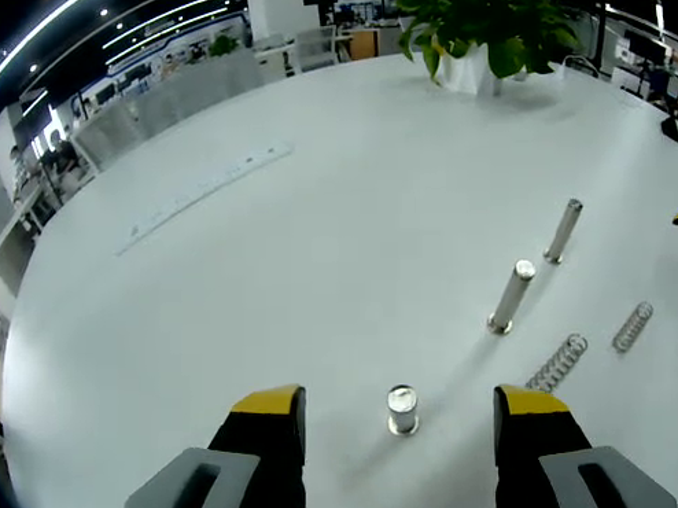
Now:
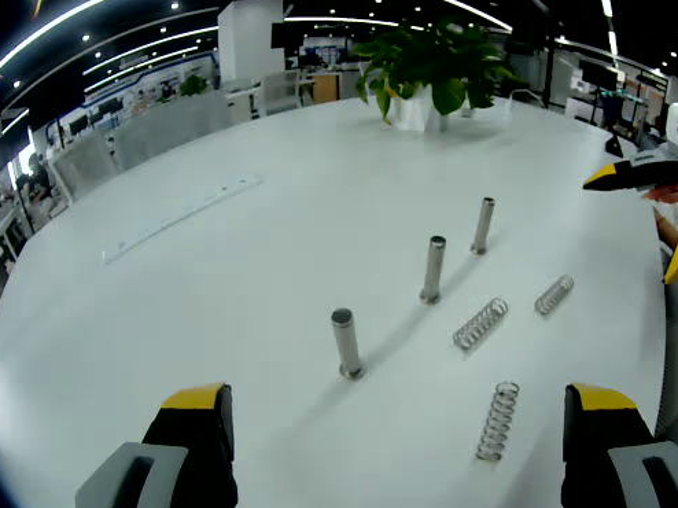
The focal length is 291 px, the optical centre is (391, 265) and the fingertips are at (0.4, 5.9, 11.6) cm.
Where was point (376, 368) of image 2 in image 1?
[436, 421]
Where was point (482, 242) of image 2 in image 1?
[558, 251]
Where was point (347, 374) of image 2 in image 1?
[400, 431]
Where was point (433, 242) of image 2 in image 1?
[516, 275]
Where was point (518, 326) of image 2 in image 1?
[595, 365]
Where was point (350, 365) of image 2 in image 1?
[404, 422]
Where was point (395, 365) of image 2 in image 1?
[460, 417]
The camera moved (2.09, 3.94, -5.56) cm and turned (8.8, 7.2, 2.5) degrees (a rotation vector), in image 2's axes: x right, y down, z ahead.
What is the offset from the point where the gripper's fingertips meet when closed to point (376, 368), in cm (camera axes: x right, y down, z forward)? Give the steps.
In image 1: (436, 421)
Lens distortion: too large to triangulate
Depth ≈ 19.1 cm
Right of the camera ≈ -1.0 cm
Down from the camera ≈ 7.1 cm
From the fingertips = (right, down, depth) - fingertips = (-1.0, 7.1, 19.1) - (0.4, 5.9, 11.6) = (-1.4, 1.2, 7.5) cm
Between the fingers? no
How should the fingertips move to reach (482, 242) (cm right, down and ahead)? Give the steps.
In image 1: (558, 251)
Lens distortion: noticeable, but triangulation still works here
Corrected for the turn = (558, 251) rotated by (-8.8, -7.2, -2.5) degrees = (513, 289)
Shift in y = 289 - 242 = 47 px
Pixels from centre = 289 - 265 = 24 px
Depth = (focal length * move down - pixels from centre * move ahead) / shift = (291 * 3.94 - 24 * (-5.56)) / 47 = (1146.54 - (-133.44)) / 47 = 1279.98 / 47 = 27.2 cm
Right of the camera ≈ 8.8 cm
Down from the camera ≈ -2.2 cm
From the fingertips = (right, down, depth) - fingertips = (8.8, -2.2, 27.2) - (0.4, 5.9, 11.6) = (8.4, -8.1, 15.6) cm
Between the fingers? no
